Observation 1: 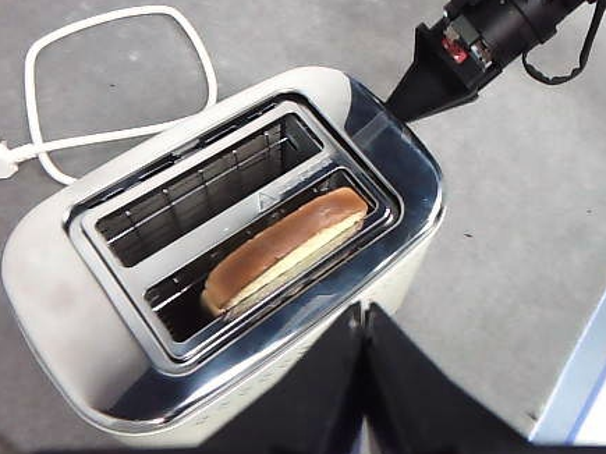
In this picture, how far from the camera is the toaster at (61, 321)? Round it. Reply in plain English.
Depth: 0.35 m.

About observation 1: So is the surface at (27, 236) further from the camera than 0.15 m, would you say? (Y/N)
Y

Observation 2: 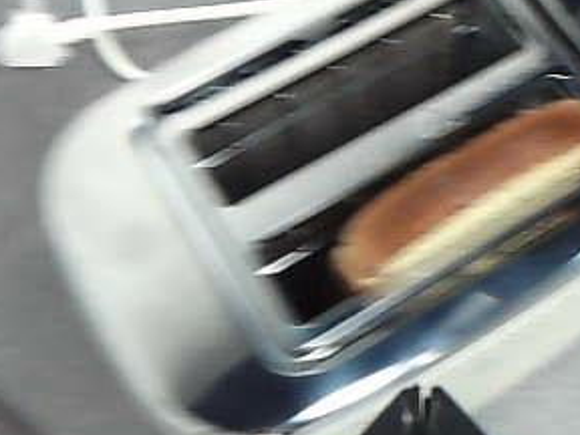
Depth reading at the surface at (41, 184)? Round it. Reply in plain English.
It's roughly 0.56 m from the lens.

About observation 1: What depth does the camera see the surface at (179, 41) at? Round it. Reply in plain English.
About 0.67 m from the camera.

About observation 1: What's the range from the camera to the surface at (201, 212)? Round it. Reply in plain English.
Somewhere near 0.44 m.

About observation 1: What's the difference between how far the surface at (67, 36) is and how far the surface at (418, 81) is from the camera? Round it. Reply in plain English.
Around 0.20 m deeper.

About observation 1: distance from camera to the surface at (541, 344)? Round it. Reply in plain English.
Close to 0.53 m.

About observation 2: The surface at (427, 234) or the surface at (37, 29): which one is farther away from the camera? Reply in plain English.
The farther one is the surface at (37, 29).

